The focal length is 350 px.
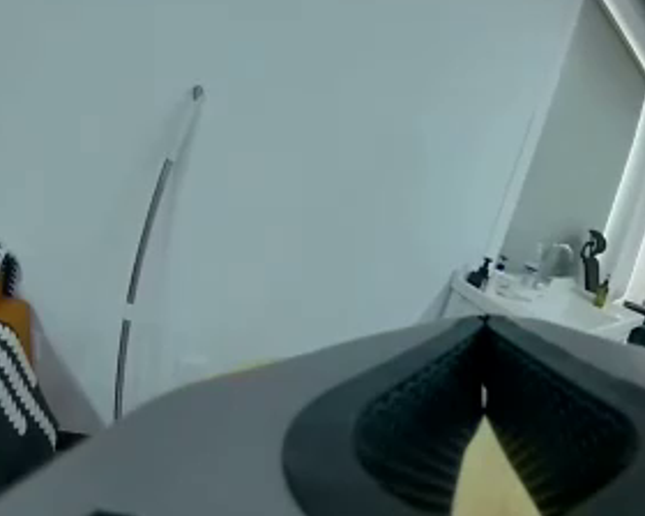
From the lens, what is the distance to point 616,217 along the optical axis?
6.268 ft

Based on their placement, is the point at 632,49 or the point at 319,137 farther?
the point at 632,49

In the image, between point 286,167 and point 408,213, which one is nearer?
point 286,167

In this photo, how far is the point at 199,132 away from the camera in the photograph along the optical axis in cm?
81.9

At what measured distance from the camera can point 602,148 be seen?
1.565 metres

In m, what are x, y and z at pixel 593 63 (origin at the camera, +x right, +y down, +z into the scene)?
(1.405, -1.024, 1.275)

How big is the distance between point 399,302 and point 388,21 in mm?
900

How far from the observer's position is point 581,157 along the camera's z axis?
150.4cm

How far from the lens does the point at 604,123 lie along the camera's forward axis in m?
1.496

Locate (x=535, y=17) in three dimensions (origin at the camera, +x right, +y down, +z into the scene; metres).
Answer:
(0.741, -0.902, 0.923)

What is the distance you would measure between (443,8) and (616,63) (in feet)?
5.084

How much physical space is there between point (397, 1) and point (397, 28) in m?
0.081

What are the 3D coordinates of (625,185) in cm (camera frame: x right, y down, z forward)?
(213.6, -41.1, 183.7)

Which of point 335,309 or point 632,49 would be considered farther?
point 632,49

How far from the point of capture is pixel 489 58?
0.945 metres

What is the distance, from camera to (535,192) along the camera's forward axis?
1431 mm

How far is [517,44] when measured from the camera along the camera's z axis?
951 mm

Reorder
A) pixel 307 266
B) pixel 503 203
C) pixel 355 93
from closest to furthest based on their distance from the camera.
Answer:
pixel 355 93
pixel 307 266
pixel 503 203

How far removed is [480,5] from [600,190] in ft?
5.174

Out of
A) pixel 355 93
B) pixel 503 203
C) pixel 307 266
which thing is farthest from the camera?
pixel 503 203

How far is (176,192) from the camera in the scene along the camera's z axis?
862 mm

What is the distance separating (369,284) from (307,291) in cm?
19.7

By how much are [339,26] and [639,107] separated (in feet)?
7.845
